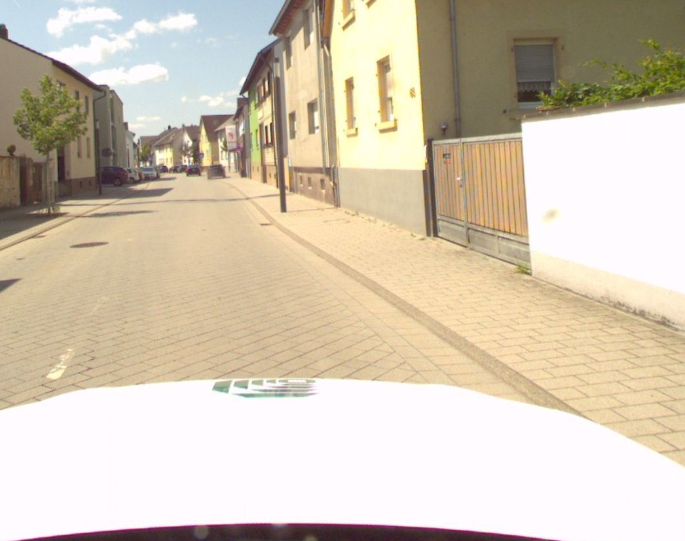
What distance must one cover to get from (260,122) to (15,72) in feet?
52.2

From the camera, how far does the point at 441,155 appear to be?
36.3 feet

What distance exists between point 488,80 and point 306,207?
8.70 meters

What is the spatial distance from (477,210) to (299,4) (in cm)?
1457

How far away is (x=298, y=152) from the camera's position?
80.9 ft

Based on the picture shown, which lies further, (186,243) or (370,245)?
(186,243)

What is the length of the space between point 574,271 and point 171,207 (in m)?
17.4

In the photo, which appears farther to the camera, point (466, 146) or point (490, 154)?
point (466, 146)

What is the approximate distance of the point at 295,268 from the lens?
898cm

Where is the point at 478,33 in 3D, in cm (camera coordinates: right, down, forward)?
(249, -427, 1144)

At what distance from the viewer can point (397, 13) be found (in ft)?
39.0

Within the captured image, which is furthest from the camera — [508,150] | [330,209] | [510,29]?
[330,209]

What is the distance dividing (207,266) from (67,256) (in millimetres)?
3215

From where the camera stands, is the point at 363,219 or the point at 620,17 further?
the point at 363,219

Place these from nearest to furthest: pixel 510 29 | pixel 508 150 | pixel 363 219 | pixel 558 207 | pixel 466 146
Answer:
pixel 558 207, pixel 508 150, pixel 466 146, pixel 510 29, pixel 363 219

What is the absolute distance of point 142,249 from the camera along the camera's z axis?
11.2 metres

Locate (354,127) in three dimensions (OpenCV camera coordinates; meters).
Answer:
(0.34, -3.79, 16.96)

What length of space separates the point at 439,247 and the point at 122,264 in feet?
16.0

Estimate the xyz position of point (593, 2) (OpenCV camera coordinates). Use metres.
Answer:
(4.73, -5.00, 11.98)

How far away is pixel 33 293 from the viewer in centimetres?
765

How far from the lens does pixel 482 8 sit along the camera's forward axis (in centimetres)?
1134

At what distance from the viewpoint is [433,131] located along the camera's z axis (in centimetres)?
1143

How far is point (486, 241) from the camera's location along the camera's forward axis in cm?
937
